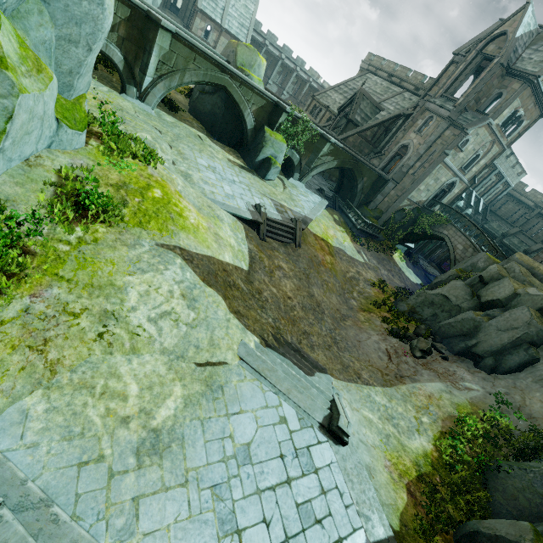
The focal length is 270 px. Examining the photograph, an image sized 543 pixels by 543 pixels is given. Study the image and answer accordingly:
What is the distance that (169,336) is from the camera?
287 inches

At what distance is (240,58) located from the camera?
20.7 meters

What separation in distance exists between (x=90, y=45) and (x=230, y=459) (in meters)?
12.2

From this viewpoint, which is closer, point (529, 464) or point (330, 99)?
point (529, 464)

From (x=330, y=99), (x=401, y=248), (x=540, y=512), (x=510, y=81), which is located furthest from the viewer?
(x=330, y=99)

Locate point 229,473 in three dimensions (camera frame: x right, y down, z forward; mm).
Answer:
(-927, 4447, 5992)

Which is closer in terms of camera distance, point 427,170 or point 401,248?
point 427,170

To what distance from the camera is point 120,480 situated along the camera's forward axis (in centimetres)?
495

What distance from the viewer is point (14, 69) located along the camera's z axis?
6152mm

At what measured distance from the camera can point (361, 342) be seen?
14.9 meters

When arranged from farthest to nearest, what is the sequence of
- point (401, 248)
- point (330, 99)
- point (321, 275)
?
1. point (330, 99)
2. point (401, 248)
3. point (321, 275)

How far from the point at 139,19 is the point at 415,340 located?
23936mm

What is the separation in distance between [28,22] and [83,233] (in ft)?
18.6

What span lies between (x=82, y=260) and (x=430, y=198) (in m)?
34.2

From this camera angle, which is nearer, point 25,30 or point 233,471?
point 233,471

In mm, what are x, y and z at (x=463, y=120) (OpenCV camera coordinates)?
(18768, -14791, 26516)

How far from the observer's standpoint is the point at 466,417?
11500 millimetres

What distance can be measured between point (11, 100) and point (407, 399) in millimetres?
16591

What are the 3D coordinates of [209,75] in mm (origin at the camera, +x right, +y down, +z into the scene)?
(-4099, -13090, 18094)

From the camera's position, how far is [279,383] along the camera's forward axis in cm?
839

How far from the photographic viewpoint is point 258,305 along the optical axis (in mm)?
11648

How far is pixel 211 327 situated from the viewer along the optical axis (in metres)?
8.20

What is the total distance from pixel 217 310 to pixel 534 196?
52.8 metres
